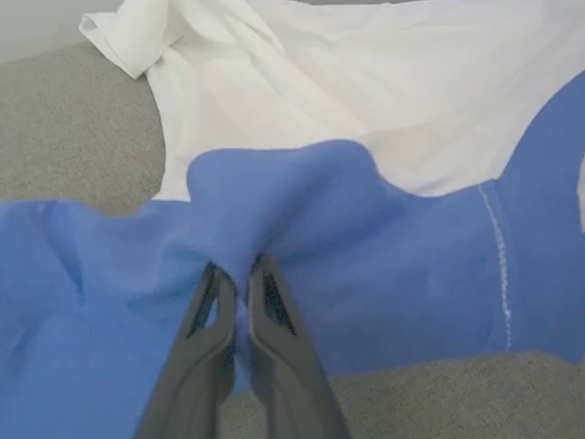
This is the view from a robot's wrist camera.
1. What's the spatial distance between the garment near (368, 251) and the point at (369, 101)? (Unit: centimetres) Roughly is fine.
19
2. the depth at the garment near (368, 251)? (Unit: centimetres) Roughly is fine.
12
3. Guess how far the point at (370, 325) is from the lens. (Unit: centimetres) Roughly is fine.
12
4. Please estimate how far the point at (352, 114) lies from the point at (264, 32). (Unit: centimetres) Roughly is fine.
8
